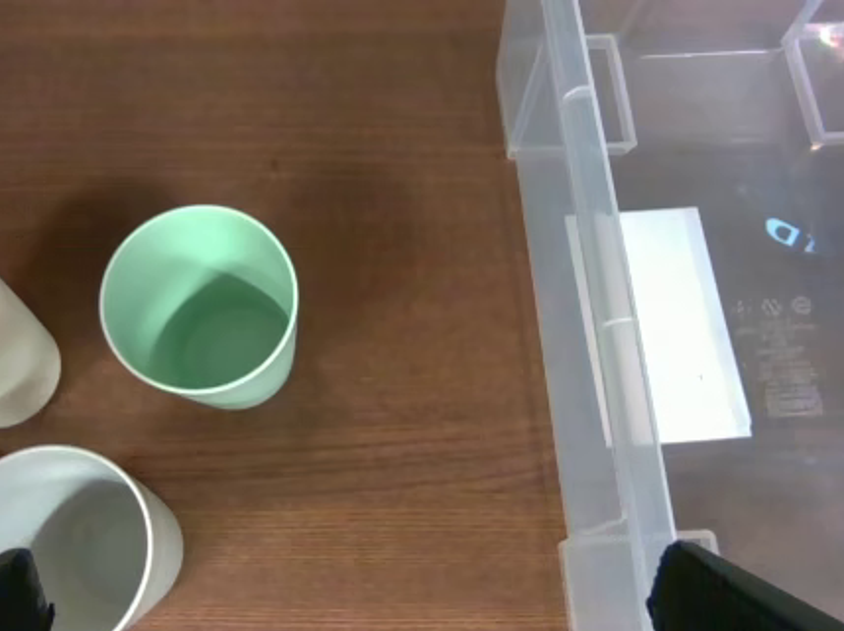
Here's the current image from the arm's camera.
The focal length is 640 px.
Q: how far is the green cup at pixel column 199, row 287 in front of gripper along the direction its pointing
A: Along the gripper's pointing direction, the green cup at pixel column 199, row 287 lies ahead of the fingertips by 8.8 inches.
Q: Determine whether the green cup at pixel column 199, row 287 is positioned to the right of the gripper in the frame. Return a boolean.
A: False
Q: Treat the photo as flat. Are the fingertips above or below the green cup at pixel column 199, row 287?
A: In the photo, the fingertips are below the green cup at pixel column 199, row 287.
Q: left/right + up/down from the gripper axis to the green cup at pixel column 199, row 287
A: The sideways and vertical offset from the gripper's axis to the green cup at pixel column 199, row 287 is 3.0 inches left and 1.4 inches down.
